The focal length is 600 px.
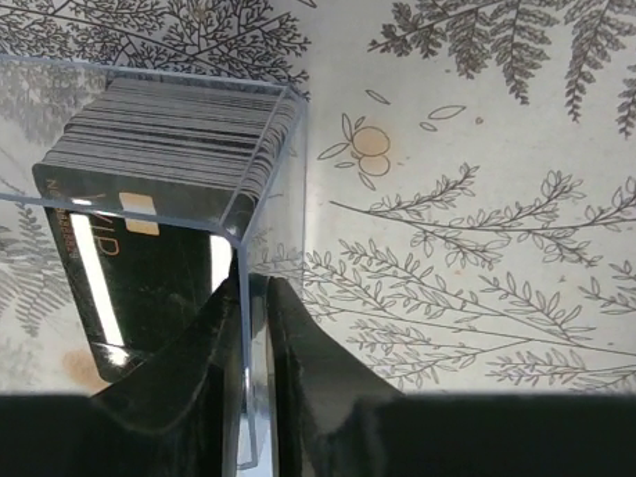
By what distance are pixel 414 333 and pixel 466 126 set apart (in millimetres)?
84

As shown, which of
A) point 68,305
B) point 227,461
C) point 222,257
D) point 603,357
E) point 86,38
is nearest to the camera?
point 227,461

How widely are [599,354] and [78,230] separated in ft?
0.54

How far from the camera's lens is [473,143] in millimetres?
162

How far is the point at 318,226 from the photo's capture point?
192mm

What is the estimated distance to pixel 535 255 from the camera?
0.600 ft

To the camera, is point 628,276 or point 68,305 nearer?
point 628,276

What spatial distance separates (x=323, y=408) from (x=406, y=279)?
0.429 ft

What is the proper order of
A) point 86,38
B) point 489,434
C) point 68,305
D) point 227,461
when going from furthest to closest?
point 68,305, point 86,38, point 227,461, point 489,434

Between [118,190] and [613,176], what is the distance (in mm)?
124

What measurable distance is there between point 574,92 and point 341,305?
10.3 cm

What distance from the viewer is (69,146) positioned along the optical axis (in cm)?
13.8

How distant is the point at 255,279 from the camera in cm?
14.1

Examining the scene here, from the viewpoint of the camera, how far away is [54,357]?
28.2 centimetres

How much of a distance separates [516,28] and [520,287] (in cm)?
8.3

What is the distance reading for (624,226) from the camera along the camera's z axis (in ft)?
0.56

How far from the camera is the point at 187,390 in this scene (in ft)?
0.26

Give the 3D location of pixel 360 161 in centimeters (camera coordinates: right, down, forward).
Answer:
(1.2, -2.2, 17.3)

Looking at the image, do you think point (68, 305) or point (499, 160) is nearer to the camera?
point (499, 160)

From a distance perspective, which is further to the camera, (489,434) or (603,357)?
(603,357)

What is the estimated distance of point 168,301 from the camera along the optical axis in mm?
154

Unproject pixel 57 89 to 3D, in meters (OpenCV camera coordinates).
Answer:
(-0.080, -0.046, 0.175)

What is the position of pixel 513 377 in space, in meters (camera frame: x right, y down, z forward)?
(0.068, 0.049, 0.220)
